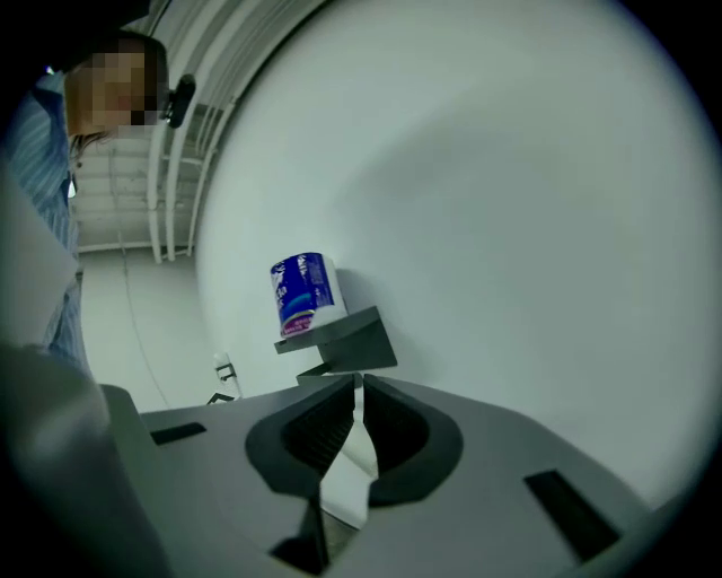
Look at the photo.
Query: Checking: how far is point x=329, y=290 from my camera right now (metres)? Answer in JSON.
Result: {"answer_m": 0.216}
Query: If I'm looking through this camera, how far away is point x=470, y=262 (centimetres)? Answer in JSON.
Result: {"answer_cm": 17.3}
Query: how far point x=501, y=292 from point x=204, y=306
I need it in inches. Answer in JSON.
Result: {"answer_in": 81.9}
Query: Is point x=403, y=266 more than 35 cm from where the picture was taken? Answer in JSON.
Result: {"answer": false}
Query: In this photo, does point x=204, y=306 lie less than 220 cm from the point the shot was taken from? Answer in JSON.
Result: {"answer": true}
